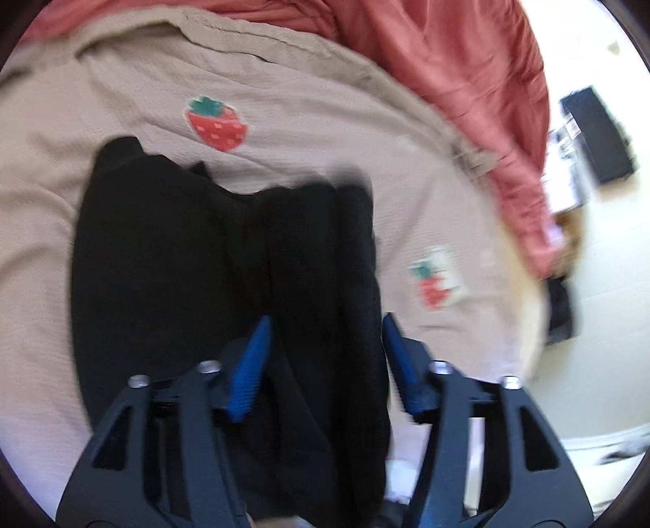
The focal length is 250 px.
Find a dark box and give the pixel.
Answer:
(597, 134)

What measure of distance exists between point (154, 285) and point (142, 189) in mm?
63

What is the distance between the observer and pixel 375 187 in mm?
269

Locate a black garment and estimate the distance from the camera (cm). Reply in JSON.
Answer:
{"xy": [228, 260], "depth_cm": 14.8}

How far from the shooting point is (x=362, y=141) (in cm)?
27.4

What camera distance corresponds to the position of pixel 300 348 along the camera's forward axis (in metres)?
0.119

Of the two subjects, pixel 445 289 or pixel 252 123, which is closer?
pixel 252 123

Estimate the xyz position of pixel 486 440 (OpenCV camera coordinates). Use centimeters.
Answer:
(5.4, 6.0, 5.3)

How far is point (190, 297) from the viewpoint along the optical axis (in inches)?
5.19

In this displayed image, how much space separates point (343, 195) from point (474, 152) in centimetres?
45.8

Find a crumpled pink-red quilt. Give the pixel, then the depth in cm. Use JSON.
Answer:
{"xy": [467, 81], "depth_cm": 39.0}

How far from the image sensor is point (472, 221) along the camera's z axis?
0.412m

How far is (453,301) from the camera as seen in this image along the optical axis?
0.964 ft

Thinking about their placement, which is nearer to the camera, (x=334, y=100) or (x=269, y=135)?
(x=269, y=135)

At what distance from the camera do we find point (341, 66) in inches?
10.20

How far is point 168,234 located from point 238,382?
0.349 ft

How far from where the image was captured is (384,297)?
0.239 meters

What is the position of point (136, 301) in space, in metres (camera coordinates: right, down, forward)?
(-0.109, 0.024, 0.113)

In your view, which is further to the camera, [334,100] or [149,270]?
[334,100]

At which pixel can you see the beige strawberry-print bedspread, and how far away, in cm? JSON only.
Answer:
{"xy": [284, 102], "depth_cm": 22.1}

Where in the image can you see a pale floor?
(609, 284)

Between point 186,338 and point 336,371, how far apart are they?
8.7 cm
